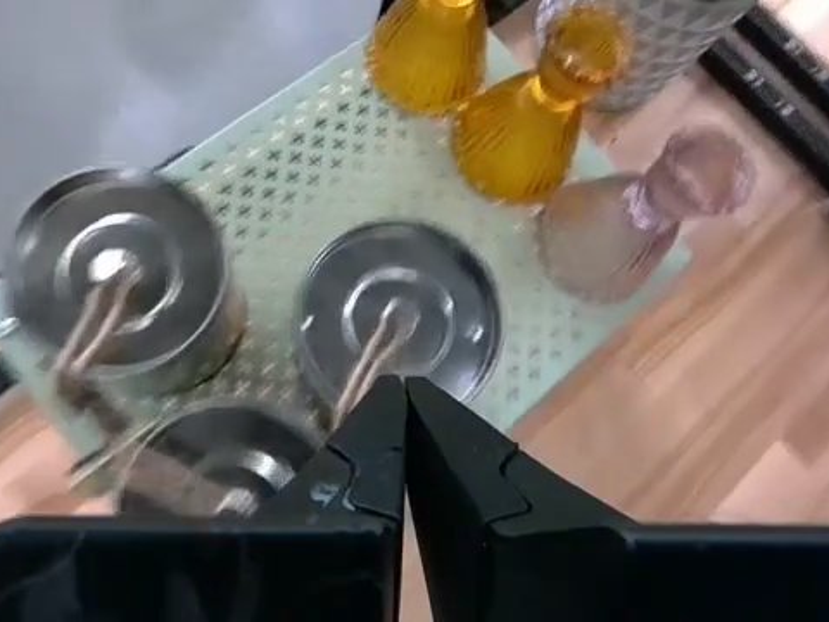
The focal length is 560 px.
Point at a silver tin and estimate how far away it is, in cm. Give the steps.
Position in the image: (394, 260)
Endpoints: (298, 315), (498, 308)
Size in pixels = √((498 - 298)² + (315 - 308)²) = 200 px
Real size ≈ 7.1 cm
Depth = focal length × real size / size in pixels = 560 × 7.1 / 200 = 19.9 cm
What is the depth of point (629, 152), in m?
0.476
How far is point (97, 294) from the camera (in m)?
0.187
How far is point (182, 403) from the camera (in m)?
0.264
